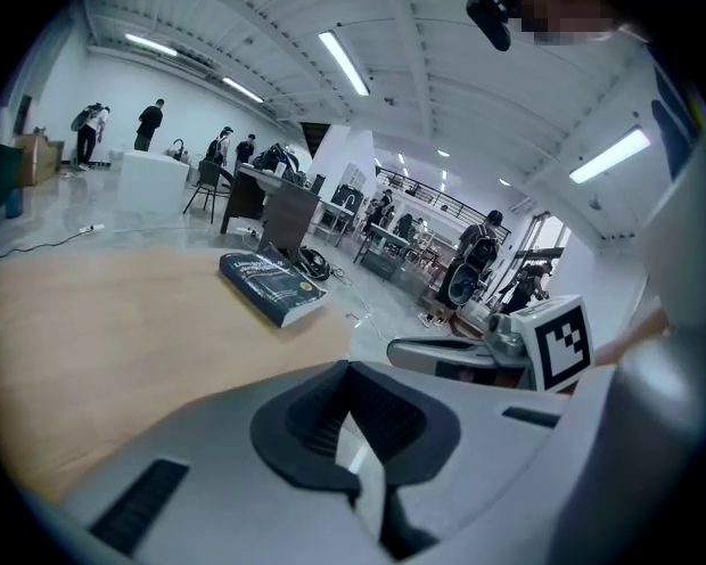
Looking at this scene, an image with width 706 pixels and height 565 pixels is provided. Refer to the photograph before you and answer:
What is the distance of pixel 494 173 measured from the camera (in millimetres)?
2235

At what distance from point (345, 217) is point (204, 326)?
3.519 meters

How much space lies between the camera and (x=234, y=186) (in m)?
1.343

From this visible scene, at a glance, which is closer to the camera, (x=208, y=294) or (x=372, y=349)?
(x=208, y=294)

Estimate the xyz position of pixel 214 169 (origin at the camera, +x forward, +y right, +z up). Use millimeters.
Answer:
(1341, -1505, 1237)

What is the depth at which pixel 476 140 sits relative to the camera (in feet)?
6.528

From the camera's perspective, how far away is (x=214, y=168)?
1.332 m

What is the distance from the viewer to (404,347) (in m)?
0.165

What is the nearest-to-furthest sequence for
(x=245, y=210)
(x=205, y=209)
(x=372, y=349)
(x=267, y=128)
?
(x=372, y=349), (x=245, y=210), (x=205, y=209), (x=267, y=128)

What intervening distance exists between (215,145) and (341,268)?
419.9 centimetres

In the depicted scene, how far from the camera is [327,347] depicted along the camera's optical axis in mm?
354

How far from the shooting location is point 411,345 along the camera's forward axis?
0.168 metres

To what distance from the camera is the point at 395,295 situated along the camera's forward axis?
2.578 metres

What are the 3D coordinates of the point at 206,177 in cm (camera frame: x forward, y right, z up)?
(136.3, -163.0, 117.6)

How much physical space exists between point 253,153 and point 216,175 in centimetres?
386.0

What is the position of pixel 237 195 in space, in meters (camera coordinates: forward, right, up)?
(1.424, -1.171, 0.885)

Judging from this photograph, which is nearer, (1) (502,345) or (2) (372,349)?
(1) (502,345)

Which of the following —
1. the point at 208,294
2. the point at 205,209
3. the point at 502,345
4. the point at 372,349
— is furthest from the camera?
the point at 205,209

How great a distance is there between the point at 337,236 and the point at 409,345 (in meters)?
3.677

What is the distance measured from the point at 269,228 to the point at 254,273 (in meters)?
1.015

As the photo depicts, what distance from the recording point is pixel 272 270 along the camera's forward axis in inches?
17.22

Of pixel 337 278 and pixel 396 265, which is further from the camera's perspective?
pixel 396 265

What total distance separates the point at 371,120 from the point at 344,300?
12.242ft
